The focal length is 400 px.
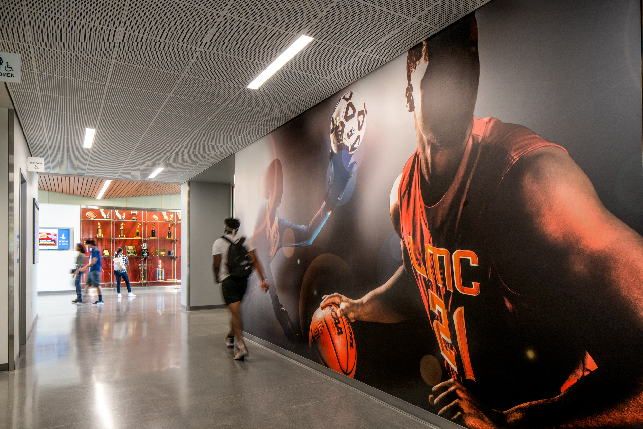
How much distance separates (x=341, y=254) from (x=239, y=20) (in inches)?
95.4

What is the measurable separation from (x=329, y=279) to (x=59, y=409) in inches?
107

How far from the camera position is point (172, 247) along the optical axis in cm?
1672

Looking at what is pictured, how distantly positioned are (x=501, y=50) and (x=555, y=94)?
0.55 m

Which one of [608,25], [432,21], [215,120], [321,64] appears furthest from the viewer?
[215,120]

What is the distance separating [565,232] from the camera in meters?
2.32

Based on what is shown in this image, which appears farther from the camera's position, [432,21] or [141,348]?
[141,348]

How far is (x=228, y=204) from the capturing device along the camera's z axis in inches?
395

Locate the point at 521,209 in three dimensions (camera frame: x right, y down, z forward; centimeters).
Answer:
(127, -3, 254)

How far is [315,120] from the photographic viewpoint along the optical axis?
4918 mm

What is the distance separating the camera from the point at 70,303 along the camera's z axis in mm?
10953

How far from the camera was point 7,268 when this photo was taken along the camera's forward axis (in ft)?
15.3

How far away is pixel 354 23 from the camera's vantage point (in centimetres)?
313

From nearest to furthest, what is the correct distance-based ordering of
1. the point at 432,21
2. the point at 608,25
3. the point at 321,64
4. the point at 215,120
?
the point at 608,25 → the point at 432,21 → the point at 321,64 → the point at 215,120

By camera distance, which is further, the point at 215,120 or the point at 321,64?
the point at 215,120

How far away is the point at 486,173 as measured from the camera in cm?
278

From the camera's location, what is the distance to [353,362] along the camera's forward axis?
401cm

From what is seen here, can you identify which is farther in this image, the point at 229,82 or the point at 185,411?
the point at 229,82

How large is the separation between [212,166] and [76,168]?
9.17 ft

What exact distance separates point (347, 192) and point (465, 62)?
1720mm

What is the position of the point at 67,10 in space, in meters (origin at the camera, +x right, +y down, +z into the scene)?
(-1.83, -1.47, 2.88)

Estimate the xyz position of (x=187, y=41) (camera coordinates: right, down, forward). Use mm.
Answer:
(-1123, -1449, 3361)

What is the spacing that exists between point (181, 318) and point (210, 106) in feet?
16.8
